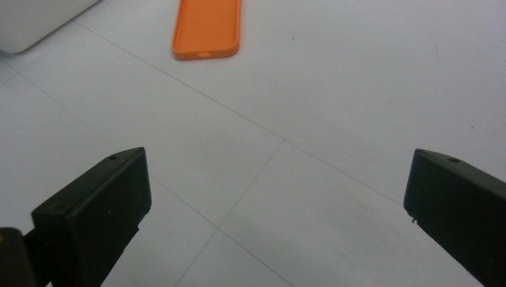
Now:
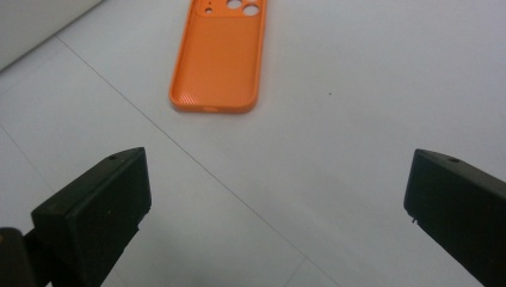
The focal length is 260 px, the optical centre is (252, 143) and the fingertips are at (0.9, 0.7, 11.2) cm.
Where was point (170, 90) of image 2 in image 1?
[172, 41]
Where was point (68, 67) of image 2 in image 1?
[85, 41]
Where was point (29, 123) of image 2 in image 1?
[57, 81]
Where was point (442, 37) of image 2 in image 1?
out of view
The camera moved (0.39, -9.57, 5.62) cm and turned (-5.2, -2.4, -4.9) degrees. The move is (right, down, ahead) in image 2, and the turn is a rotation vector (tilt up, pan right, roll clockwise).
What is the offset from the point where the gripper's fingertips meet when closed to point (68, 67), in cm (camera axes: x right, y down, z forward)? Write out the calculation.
Same point in image 1: (85, 41)
Lens distortion: small
Without the rotation = (85, 41) rotated by (5.2, 2.4, 4.9) degrees = (104, 2)
Shift in y = 2 - 67 = -65 px
Pixels from centre = 2 - 143 = -141 px
Depth = (focal length · move down - pixels from centre · move ahead) / shift = (260 · (-9.57) - (-141) · 5.62) / (-65) = (-2488.2 - (-792.42)) / (-65) = -1695.78 / (-65) = 26.1 cm
Right of the camera ≈ -18.6 cm
Down from the camera ≈ -7.7 cm
From the fingertips = (right, down, depth) - fingertips = (-18.6, -7.7, 26.1) - (0.9, 0.7, 11.2) = (-19.5, -8.4, 14.9) cm
If I closed now, would that point be between the fingertips? no
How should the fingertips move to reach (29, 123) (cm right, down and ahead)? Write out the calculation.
Same point in image 1: (57, 81)
Lens distortion: small
Without the rotation = (57, 81) rotated by (5.2, 2.4, 4.9) degrees = (75, 42)
Shift in y = 42 - 123 = -81 px
Pixels from centre = 42 - 143 = -101 px
Depth = (focal length · move down - pixels from centre · move ahead) / shift = (260 · (-9.57) - (-101) · 5.62) / (-81) = (-2488.2 - (-567.62)) / (-81) = -1920.58 / (-81) = 23.7 cm
Right of the camera ≈ -20.6 cm
Down from the camera ≈ -1.8 cm
From the fingertips = (right, down, depth) - fingertips = (-20.6, -1.8, 23.7) - (0.9, 0.7, 11.2) = (-21.5, -2.5, 12.5) cm
If I closed now, would that point be between the fingertips? no
